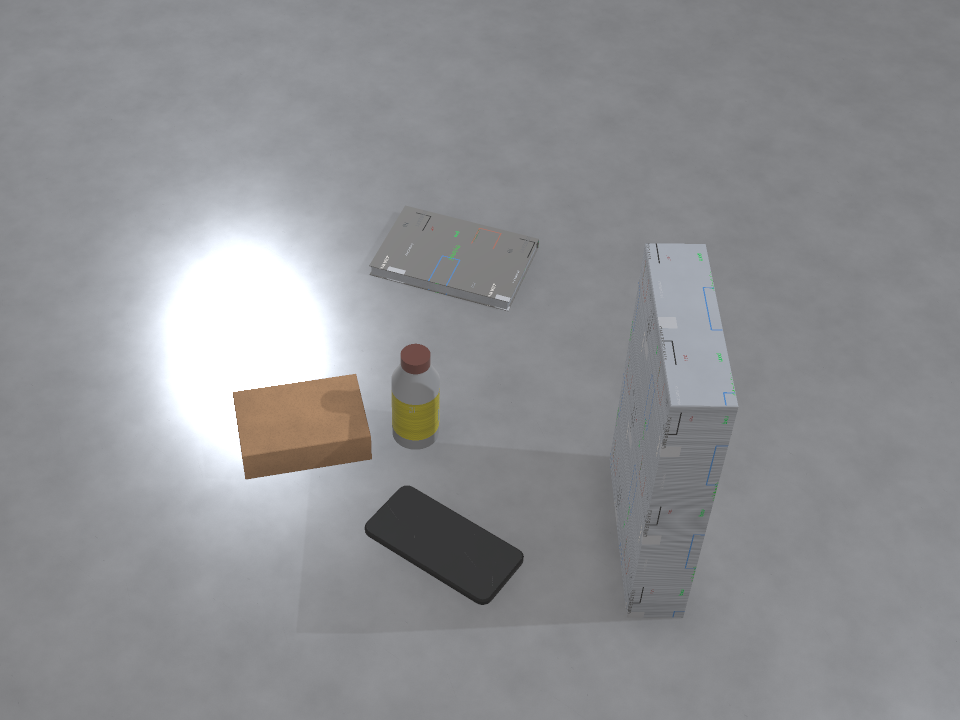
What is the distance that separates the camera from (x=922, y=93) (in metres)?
1.874

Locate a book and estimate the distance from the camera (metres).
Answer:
(455, 257), 1.581 metres

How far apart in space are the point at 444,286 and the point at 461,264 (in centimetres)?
4.0

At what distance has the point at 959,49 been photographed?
195.5 centimetres

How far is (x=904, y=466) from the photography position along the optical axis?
1402 mm

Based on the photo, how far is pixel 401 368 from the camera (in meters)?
1.335

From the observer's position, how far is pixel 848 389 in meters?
1.476

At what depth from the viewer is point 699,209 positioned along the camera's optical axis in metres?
1.682

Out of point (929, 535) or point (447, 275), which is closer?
point (929, 535)

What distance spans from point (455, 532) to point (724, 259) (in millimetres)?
530

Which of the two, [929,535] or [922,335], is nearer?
[929,535]

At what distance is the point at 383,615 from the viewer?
4.115ft

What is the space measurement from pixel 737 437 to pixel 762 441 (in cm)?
2.7

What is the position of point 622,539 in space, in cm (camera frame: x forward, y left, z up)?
(129.4, -13.8, -17.4)

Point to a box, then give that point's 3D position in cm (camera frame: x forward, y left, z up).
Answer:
[670, 428], at (106.3, -15.2, -5.5)

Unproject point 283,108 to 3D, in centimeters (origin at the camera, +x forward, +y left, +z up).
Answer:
(179.9, 26.5, 33.9)

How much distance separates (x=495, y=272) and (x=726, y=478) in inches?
14.77

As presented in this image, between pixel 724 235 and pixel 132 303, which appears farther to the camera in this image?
pixel 724 235

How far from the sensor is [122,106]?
70.45 inches
